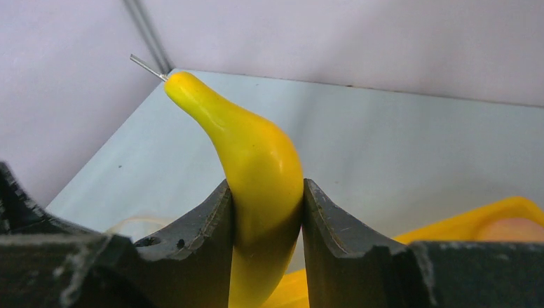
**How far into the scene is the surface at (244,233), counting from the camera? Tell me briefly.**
Approximately 12.2 cm.

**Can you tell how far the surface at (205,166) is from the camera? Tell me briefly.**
58.4 cm from the camera.

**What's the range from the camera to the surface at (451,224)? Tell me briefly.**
The camera is 37.5 cm from the surface at (451,224).

